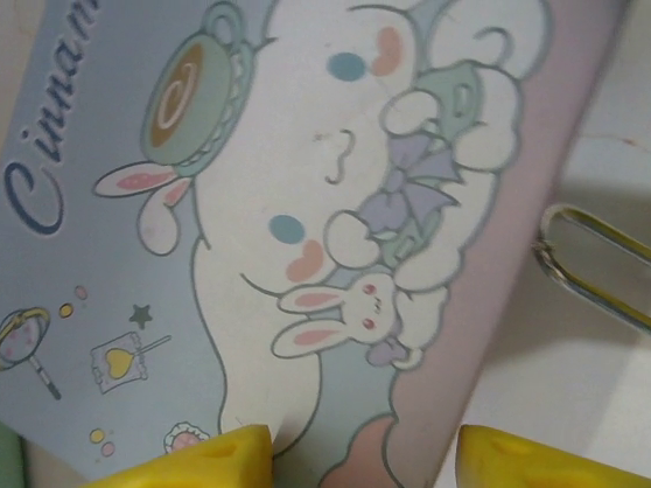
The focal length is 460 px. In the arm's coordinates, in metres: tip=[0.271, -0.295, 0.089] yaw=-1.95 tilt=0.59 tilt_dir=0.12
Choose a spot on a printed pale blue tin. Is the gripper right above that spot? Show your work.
Printed pale blue tin: pixel (277, 175)
Spot straight below the gripper: (367, 447)
Offset right in the picture ≈ -0.014 m
Offset up in the picture ≈ 0.055 m
Picture right, in the arm's axes = (cos(yaw), sin(yaw)) = (cos(-1.95), sin(-1.95)) = (-0.370, -0.929)
Picture up, in the arm's axes = (-sin(yaw), cos(yaw)) = (0.929, -0.370)
Move = offset right × picture right + offset up × picture up = -0.014 × (-0.370, -0.929) + 0.055 × (0.929, -0.370) = (0.056, -0.007) m
New position = tip + move = (0.271, -0.295) + (0.056, -0.007) = (0.327, -0.302) m
Distance to move = √(0.056² + (-0.007)²) = 0.056 m
Lined up (within 0.02 m)? 0.056 ≥ 0.02, so no
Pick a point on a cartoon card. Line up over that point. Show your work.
Cartoon card: pixel (335, 175)
Spot straight below the gripper: (367, 447)
Offset right in the picture ≈ -0.002 m
Offset up in the picture ≈ 0.053 m
Picture right, in the arm's axes = (cos(yaw), sin(yaw)) = (cos(-1.95), sin(-1.95)) = (-0.370, -0.929)
Picture up, in the arm's axes = (-sin(yaw), cos(yaw)) = (0.929, -0.370)
Move = offset right × picture right + offset up × picture up = -0.002 × (-0.370, -0.929) + 0.053 × (0.929, -0.370) = (0.050, -0.018) m
New position = tip + move = (0.271, -0.295) + (0.050, -0.018) = (0.321, -0.313) m
Distance to move = √(0.050² + (-0.018)²) = 0.053 m
Lined up to begin with (within 0.02 m)? 0.053 ≥ 0.02, so no
